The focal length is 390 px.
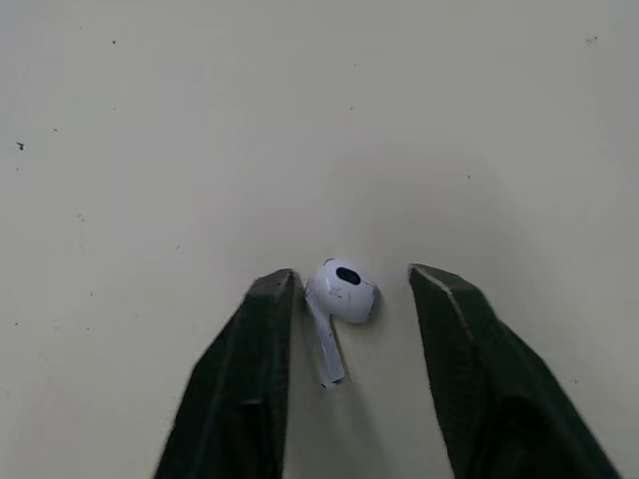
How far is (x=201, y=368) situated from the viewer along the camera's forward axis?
0.218ft

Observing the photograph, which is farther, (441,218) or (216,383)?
(441,218)

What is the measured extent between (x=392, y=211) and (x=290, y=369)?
0.049m

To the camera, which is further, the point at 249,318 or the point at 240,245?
the point at 240,245

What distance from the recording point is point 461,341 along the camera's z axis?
0.068 metres

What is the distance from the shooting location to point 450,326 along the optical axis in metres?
0.073

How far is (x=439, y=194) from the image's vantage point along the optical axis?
10.8cm

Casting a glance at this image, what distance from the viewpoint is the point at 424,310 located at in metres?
0.083

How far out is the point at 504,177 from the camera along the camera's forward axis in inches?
4.32

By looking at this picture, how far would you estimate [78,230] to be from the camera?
109 millimetres

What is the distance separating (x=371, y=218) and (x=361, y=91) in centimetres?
4.0

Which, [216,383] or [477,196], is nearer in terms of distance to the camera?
[216,383]

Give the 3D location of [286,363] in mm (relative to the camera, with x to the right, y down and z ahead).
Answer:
(-7, 25, 77)

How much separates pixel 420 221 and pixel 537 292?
0.036 meters

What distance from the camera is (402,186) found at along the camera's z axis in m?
0.108

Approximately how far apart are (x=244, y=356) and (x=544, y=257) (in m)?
0.085

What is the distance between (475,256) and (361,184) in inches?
1.44

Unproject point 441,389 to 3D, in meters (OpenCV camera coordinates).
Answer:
(0.024, 0.030, 0.078)

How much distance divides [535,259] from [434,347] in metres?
0.045

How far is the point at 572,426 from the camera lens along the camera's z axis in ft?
0.190

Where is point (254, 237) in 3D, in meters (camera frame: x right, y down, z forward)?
(-0.018, -0.001, 0.105)
